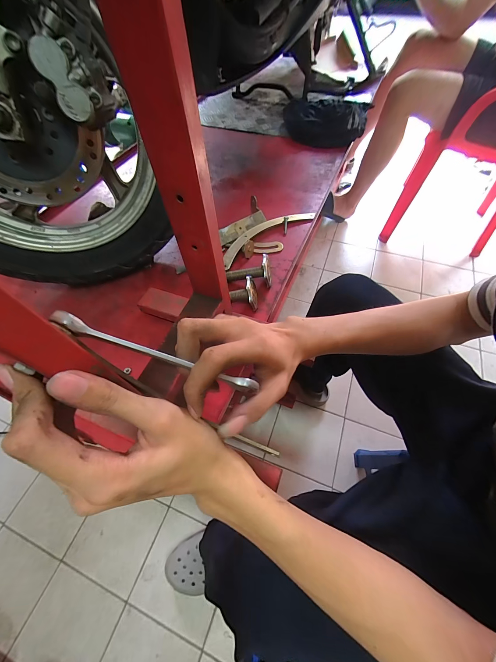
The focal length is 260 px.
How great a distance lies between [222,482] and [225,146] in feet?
2.860

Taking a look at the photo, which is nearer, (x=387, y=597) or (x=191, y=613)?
(x=387, y=597)

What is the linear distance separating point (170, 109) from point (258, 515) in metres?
0.272

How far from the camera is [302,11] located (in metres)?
0.553

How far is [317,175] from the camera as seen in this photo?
0.677 meters

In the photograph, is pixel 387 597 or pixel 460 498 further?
pixel 460 498

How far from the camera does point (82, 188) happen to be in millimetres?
361

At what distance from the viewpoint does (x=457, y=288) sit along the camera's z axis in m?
1.084

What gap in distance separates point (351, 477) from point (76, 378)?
0.812m

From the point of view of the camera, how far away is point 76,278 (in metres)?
0.442

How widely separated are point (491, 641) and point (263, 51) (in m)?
0.840

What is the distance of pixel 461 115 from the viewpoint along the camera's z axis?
84.2 centimetres

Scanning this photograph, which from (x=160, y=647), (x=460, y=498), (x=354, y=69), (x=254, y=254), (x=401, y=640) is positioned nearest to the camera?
(x=401, y=640)

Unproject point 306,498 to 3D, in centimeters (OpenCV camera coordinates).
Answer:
(8.7, 24.8, 38.1)

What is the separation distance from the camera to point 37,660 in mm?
577

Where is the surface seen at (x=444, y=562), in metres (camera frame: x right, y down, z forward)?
(0.243, 0.287, 0.319)

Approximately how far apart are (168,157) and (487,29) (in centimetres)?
145.3

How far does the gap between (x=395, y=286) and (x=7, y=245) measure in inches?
48.60

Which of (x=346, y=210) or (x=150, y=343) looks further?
(x=346, y=210)

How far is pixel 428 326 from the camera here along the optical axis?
0.315 meters

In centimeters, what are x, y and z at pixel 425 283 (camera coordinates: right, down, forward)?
(76.0, -20.2, 110.1)

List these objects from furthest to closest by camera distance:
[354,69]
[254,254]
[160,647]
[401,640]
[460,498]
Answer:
[354,69]
[160,647]
[254,254]
[460,498]
[401,640]

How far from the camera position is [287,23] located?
0.486 m
